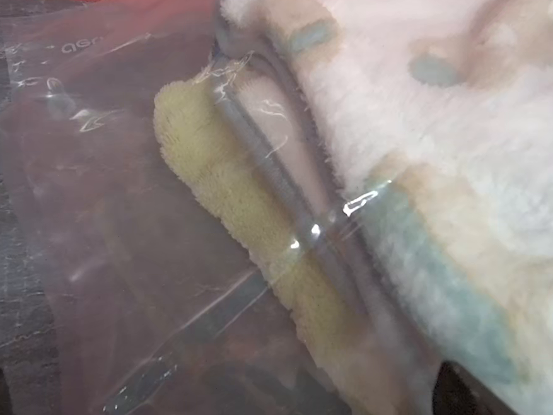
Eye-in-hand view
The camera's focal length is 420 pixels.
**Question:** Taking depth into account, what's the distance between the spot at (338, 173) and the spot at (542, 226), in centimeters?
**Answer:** About 5.9 centimeters.

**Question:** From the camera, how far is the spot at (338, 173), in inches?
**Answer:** Around 5.9 inches.

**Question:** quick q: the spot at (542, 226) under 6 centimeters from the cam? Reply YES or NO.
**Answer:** NO.

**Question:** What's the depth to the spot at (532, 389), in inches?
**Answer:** Roughly 4.5 inches.

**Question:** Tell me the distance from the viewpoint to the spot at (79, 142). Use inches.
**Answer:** Approximately 10.2 inches.

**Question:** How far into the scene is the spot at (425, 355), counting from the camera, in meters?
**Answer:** The depth is 0.135 meters.

